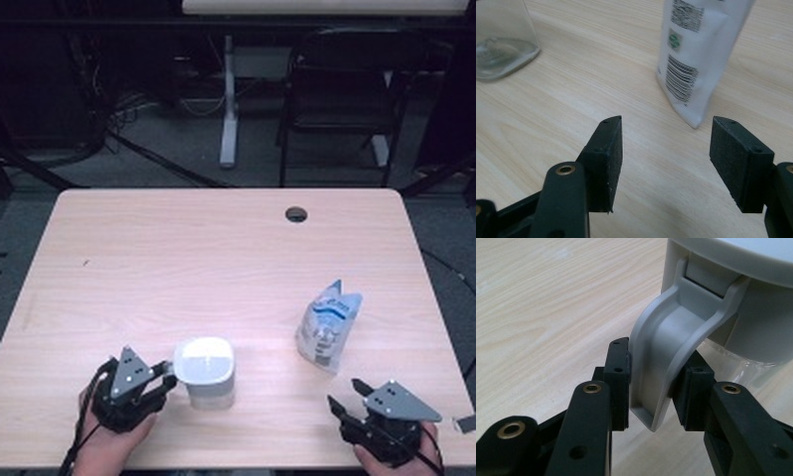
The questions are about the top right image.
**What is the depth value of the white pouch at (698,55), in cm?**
13 centimeters

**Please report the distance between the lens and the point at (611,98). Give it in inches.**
7 inches

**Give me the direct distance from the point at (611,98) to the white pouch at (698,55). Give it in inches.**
3 inches

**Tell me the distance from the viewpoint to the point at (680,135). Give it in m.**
0.16 meters

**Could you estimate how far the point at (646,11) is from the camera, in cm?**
29 centimeters

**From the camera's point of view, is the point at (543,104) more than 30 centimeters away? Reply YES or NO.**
NO

